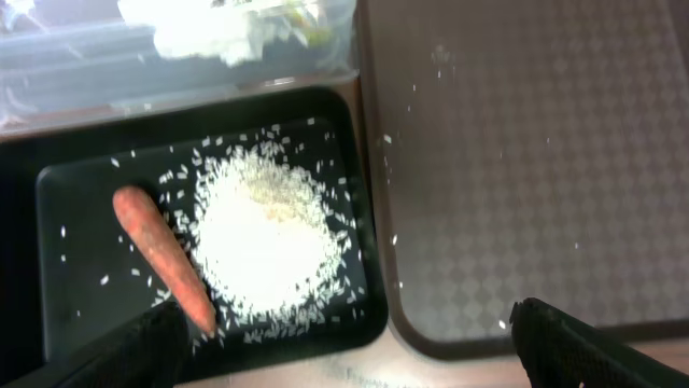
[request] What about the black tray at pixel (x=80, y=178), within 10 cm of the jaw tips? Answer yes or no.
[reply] no
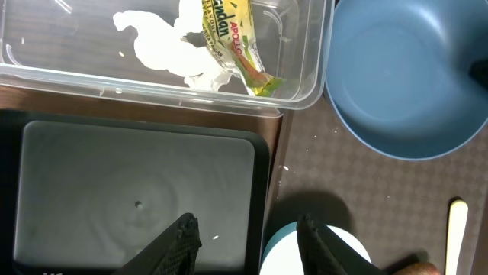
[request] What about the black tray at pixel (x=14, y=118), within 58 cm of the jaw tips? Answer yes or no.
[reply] yes
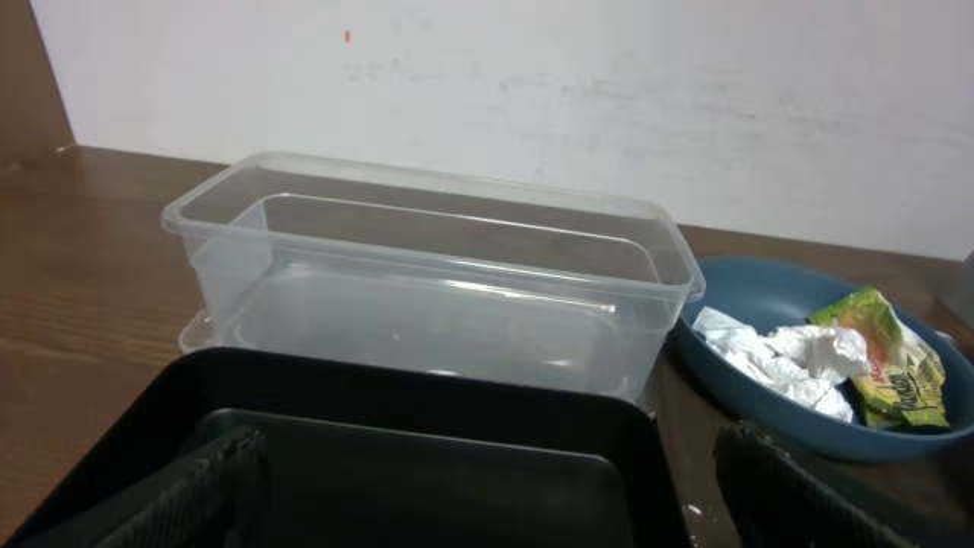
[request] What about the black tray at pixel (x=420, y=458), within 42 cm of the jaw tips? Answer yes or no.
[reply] yes
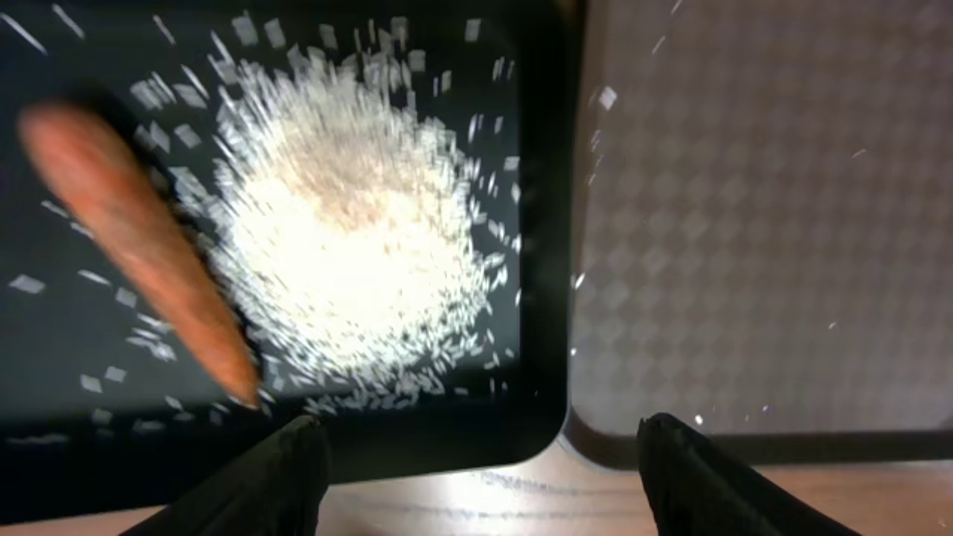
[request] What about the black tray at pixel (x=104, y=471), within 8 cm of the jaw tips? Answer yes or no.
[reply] no
